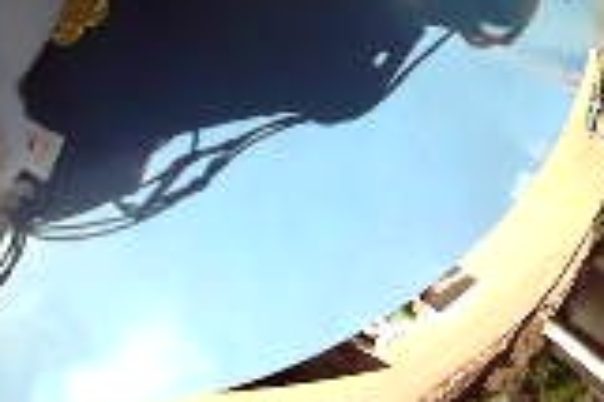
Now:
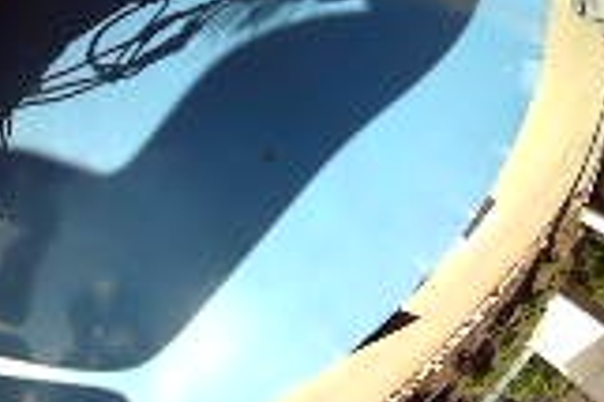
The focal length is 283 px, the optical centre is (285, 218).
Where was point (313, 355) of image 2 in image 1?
[244, 333]
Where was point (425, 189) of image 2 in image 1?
[469, 109]
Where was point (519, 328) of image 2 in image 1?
out of view
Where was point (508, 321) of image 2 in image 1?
out of view
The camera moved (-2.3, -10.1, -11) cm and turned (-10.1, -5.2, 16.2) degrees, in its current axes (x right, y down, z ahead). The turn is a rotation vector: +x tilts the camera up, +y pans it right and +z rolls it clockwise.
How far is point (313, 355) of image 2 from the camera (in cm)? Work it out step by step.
Match in image 1: (244, 333)
Lens distortion: too large to triangulate
Depth by eye ~ 27.6 cm
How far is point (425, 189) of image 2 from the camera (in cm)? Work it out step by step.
Match in image 1: (469, 109)
Lens distortion: too large to triangulate
Depth by eye ~ 23.7 cm
